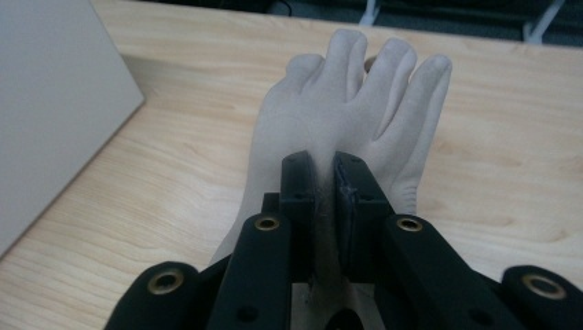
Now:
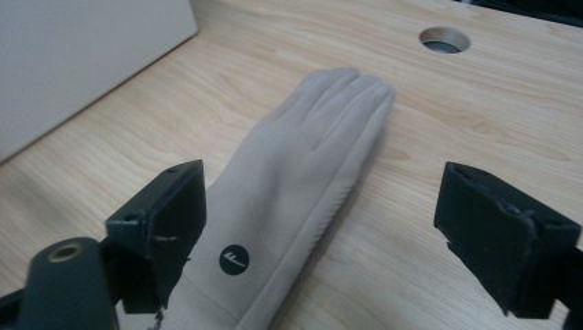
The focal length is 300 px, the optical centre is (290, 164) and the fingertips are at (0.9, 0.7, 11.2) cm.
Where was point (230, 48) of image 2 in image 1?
[185, 113]
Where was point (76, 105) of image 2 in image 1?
[27, 219]
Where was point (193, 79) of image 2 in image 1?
[156, 155]
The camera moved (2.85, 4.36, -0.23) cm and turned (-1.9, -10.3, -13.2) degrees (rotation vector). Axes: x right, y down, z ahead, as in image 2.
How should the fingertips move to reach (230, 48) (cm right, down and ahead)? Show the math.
In image 1: (185, 113)
Lens distortion: small
Corrected for the turn = (185, 113) rotated by (1.9, 10.3, 13.2) degrees = (256, 89)
Disparity in y = 89 - 48 = 41 px
Pixels from centre = 89 - 164 = -75 px
Depth = (focal length × move down - pixels from centre × move ahead) / disparity = (300 × 4.36 - (-75) × (-0.23)) / 41 = (1308 - 17.25) / 41 = 1290.75 / 41 = 31.5 cm
Right of the camera = (x - centre x) × depth / focal length = (230 - 290) × 31.5 / 300 = -6.3 cm
Down from the camera = (y - centre y) × depth / focal length = (48 - 164) × 31.5 / 300 = -12.2 cm
From the fingertips = (right, down, depth) - fingertips = (-6.3, -12.2, 31.5) - (0.9, 0.7, 11.2) = (-7.2, -12.9, 20.3) cm
Between the fingers? no
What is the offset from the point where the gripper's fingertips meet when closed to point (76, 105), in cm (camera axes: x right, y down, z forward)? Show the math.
In image 1: (27, 219)
Lens distortion: small
Corrected for the turn = (27, 219) rotated by (1.9, 10.3, 13.2) degrees = (107, 155)
Disparity in y = 155 - 105 = 50 px
Pixels from centre = 155 - 164 = -9 px
Depth = (focal length × move down - pixels from centre × move ahead) / disparity = (300 × 4.36 - (-9) × (-0.23)) / 50 = (1308 - 2.07) / 50 = 1305.93 / 50 = 26.1 cm
Right of the camera ≈ -18.9 cm
Down from the camera ≈ -5.3 cm
From the fingertips = (right, down, depth) - fingertips = (-18.9, -5.3, 26.1) - (0.9, 0.7, 11.2) = (-19.8, -6.0, 14.9) cm
Between the fingers? no
